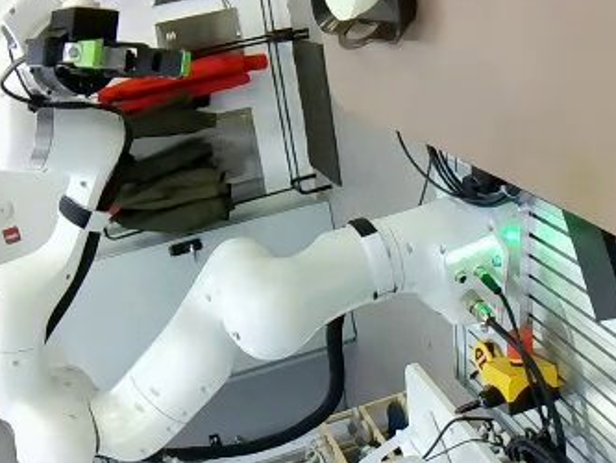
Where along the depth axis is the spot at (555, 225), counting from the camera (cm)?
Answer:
In this image, the depth of the spot at (555, 225) is roughly 75.1 cm.
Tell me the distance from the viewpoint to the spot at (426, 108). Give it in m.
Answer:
The depth of the spot at (426, 108) is 0.704 m.
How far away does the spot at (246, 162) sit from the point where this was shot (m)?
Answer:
The spot at (246, 162) is at a depth of 4.435 m.
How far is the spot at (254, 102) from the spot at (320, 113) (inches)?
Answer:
The estimated distance from the spot at (320, 113) to the spot at (254, 102) is 17.6 in.
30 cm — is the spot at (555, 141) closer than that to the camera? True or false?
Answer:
false
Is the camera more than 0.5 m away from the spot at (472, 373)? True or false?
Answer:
true
